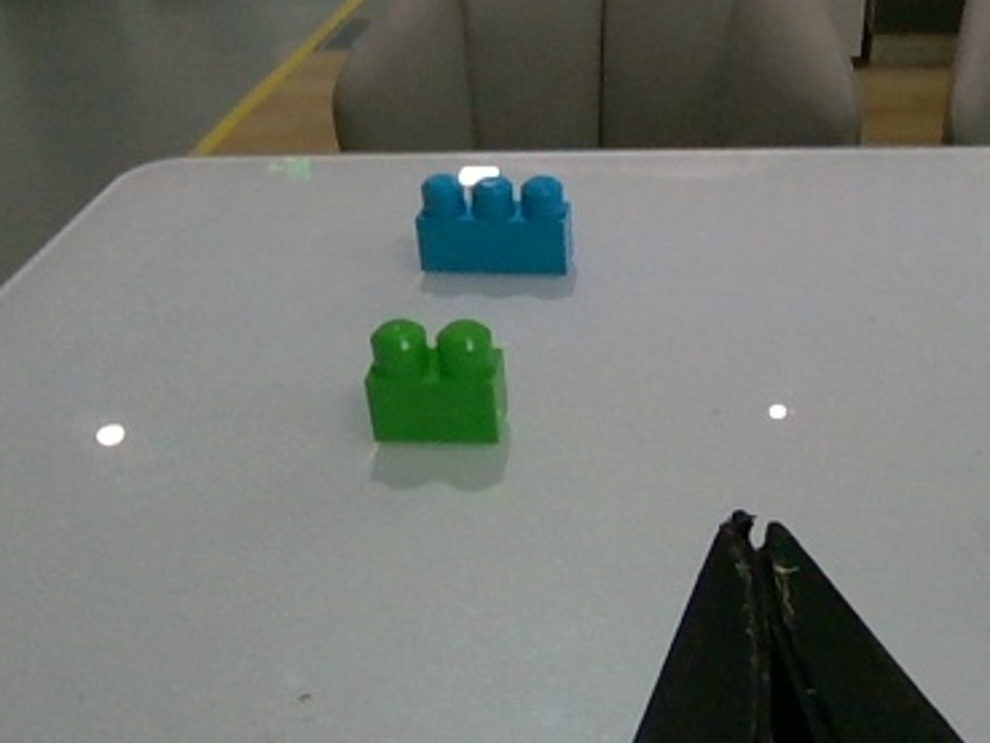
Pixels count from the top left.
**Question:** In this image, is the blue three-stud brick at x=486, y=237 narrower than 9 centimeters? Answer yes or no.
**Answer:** yes

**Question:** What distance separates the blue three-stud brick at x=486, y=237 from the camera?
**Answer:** Depth: 68.4 centimeters.

